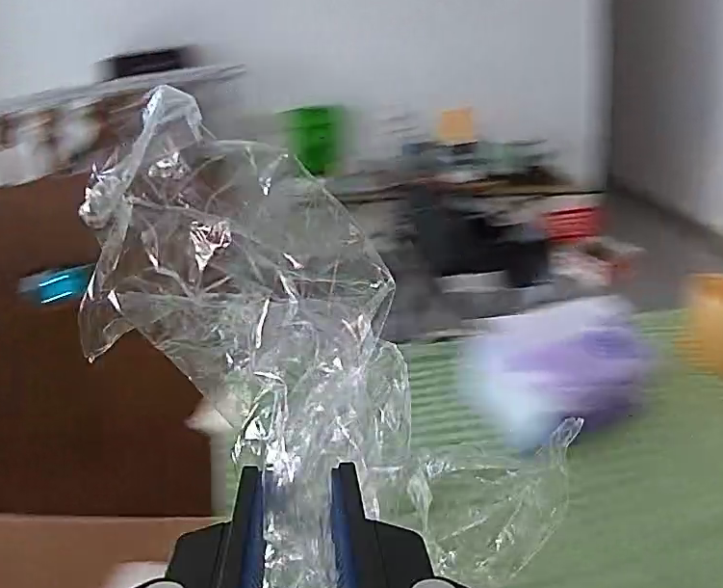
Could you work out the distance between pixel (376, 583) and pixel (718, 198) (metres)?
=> Just about 3.720 metres.
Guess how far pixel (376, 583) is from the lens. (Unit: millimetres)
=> Estimated at 82 millimetres.
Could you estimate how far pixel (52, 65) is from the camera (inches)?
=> 77.6 inches.
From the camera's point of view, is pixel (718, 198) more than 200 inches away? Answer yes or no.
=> No
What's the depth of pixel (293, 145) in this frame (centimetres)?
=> 228.9 centimetres from the camera.
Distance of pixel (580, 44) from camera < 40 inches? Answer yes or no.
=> No
